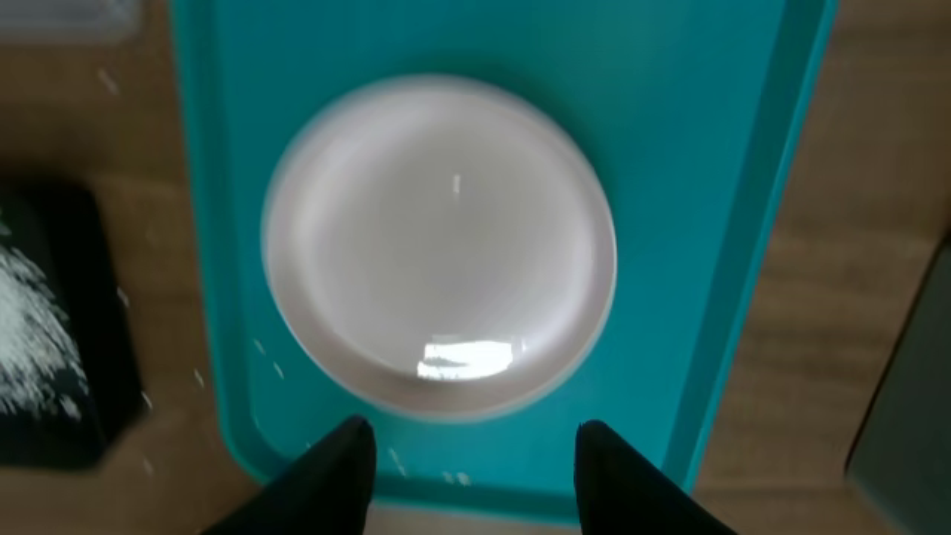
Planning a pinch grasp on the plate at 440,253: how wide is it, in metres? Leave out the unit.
0.190
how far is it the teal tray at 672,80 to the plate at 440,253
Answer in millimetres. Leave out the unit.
144
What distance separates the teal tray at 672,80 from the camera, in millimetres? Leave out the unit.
232
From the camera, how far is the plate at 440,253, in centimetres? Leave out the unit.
26.3
